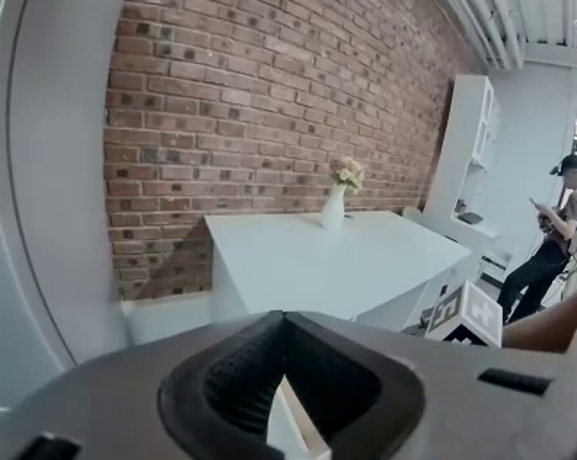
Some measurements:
i need the depth for the table at x=334, y=252
I need it in cm.
Answer:
77.2
i need the depth for the spot at x=306, y=106
I need it in cm.
Answer:
84.8
i need the depth for the spot at x=206, y=268
I need it in cm.
Answer:
94.5
